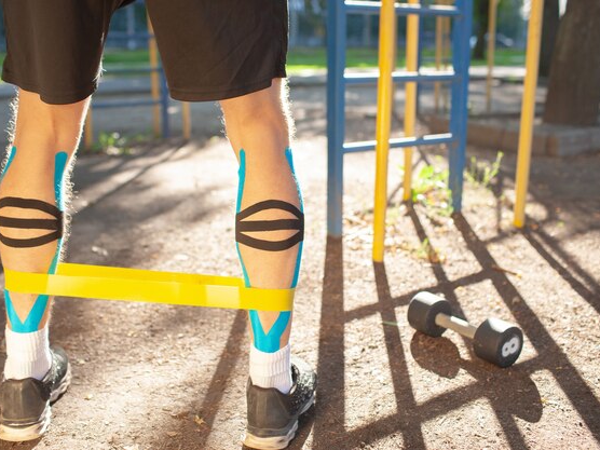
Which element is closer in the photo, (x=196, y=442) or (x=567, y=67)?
(x=196, y=442)

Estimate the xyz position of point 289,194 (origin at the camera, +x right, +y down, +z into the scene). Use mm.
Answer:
(-21, -63, 1453)

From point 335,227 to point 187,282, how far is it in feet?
5.43

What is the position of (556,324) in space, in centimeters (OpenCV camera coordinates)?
(80, 31, 217)

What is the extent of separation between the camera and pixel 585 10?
541 centimetres

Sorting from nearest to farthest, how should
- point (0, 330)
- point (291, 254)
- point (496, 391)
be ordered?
point (291, 254), point (496, 391), point (0, 330)

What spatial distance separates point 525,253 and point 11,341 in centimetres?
210

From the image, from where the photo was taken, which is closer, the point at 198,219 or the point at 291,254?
the point at 291,254

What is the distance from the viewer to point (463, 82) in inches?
131

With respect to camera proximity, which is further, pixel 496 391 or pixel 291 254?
pixel 496 391

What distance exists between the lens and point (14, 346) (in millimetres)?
1505

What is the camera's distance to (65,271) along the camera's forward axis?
65.1 inches

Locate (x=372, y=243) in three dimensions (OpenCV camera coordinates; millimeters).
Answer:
(303, 76, 2902)

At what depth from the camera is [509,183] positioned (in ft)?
13.5

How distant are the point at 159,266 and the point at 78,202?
1136 millimetres

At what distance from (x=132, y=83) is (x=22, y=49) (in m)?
11.4

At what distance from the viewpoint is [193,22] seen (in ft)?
4.25

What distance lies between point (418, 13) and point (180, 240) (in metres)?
1.45

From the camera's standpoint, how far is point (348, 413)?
165 centimetres

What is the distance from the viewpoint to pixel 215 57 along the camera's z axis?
1.30m

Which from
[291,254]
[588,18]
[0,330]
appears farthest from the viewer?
[588,18]

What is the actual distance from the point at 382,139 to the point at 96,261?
4.12ft

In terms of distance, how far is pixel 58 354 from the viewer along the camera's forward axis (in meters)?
1.77
